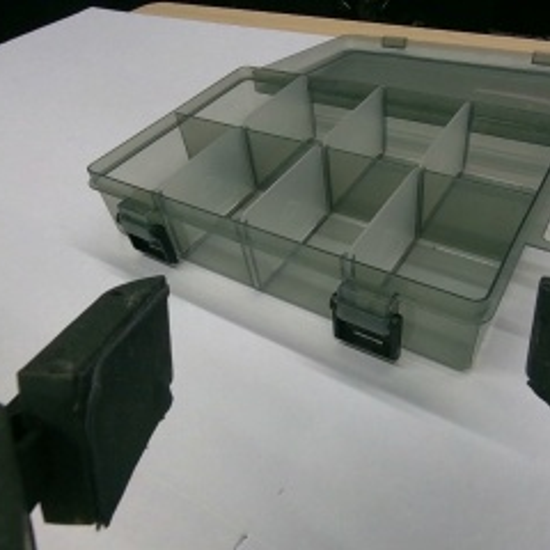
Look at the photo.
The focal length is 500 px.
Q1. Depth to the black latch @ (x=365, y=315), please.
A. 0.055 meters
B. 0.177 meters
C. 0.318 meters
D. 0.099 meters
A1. B

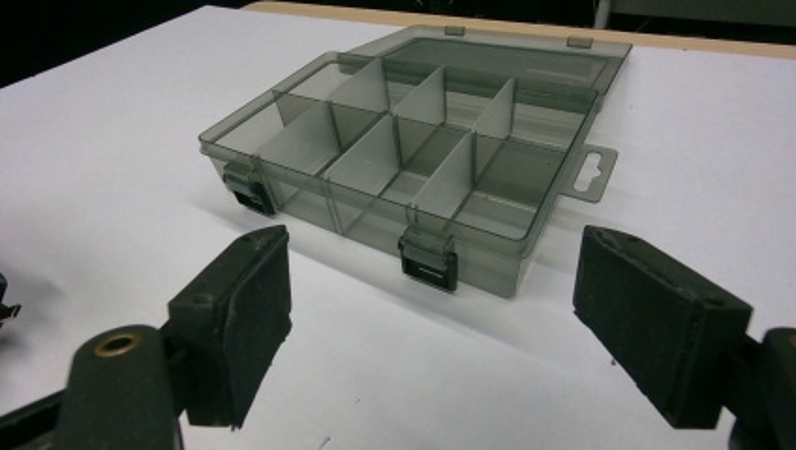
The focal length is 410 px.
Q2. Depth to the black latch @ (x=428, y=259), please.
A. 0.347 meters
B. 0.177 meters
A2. B

